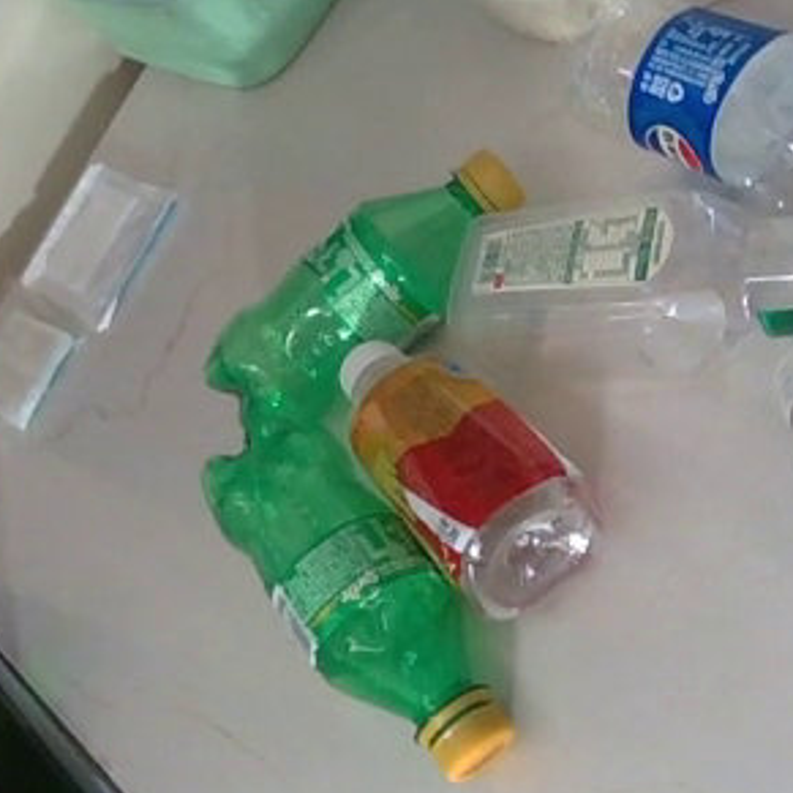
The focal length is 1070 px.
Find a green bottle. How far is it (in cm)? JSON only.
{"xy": [371, 284], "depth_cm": 45.0}
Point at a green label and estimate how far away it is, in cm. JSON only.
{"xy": [371, 549], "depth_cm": 39.4}
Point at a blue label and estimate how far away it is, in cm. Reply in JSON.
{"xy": [698, 50], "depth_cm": 38.7}
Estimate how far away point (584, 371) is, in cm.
41.6
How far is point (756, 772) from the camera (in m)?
0.334
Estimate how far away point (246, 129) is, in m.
0.648
